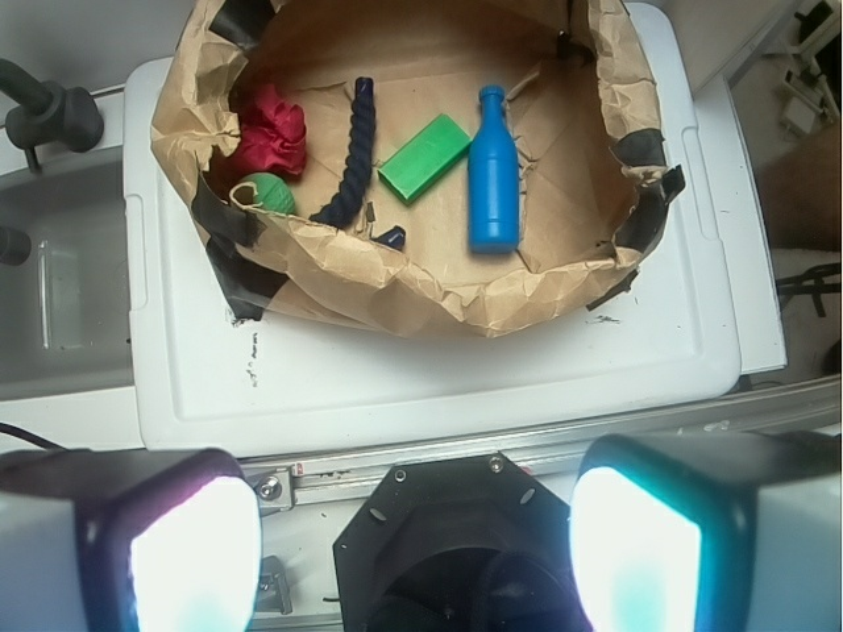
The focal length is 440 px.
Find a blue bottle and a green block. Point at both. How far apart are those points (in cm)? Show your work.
Blue bottle: at (491, 169), depth ≈ 27.3 cm
Green block: at (426, 158), depth ≈ 28.5 cm
Offset in the image plane ≈ 4.3 cm
Depth offset = 28.5 - 27.3 = 1.2 cm
Straight-line distance = √(offset in the image plane² + depth offset²) = √(4.3² + 1.2²) = 4.5 cm
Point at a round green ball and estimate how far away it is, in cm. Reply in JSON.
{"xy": [270, 194], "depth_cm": 26.5}
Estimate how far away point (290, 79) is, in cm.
29.7
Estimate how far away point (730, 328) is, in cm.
28.0
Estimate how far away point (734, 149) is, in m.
0.29
